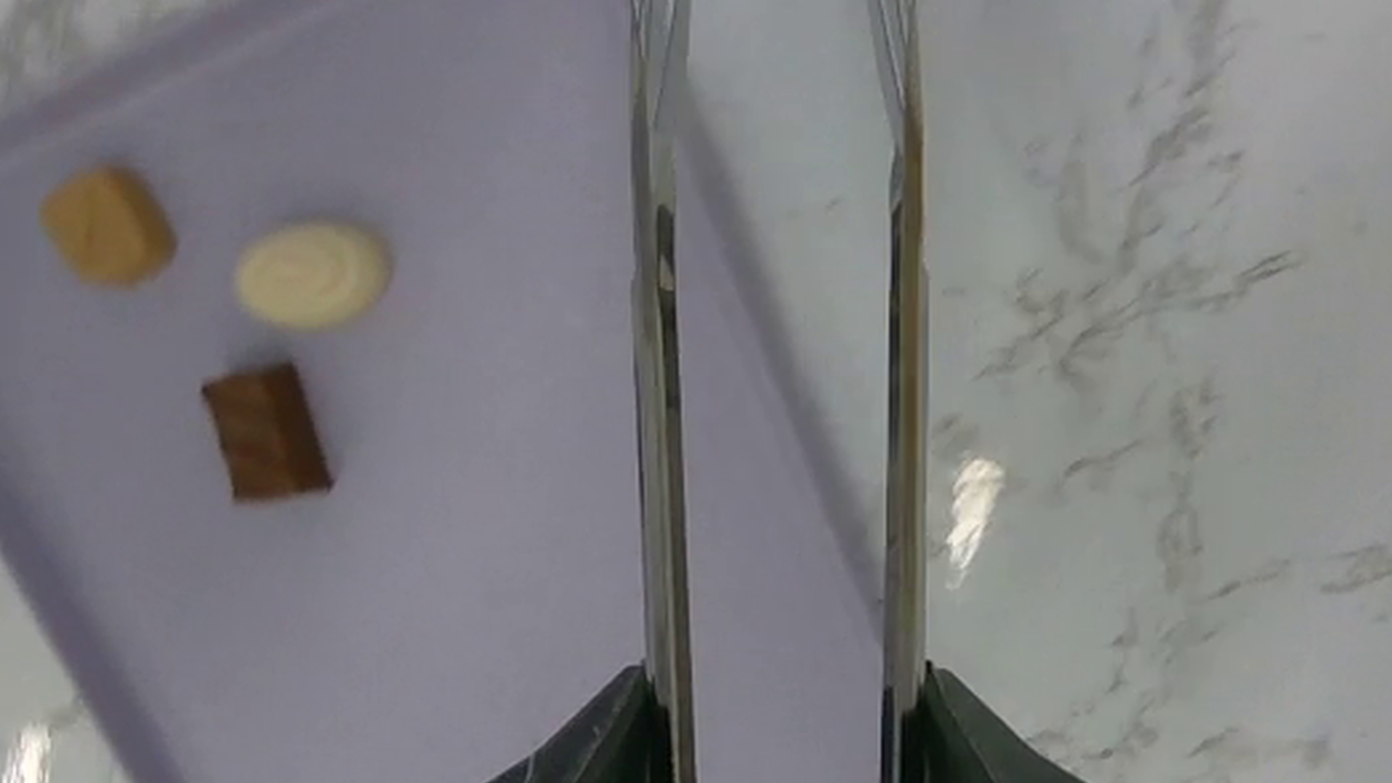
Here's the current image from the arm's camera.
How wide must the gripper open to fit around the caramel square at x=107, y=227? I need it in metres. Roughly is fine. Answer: 0.03 m.
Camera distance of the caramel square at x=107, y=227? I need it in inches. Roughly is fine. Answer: 10 in.
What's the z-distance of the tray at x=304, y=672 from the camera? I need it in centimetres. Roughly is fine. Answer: 30 cm.
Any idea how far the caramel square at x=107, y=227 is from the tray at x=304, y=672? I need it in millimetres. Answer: 129 mm.
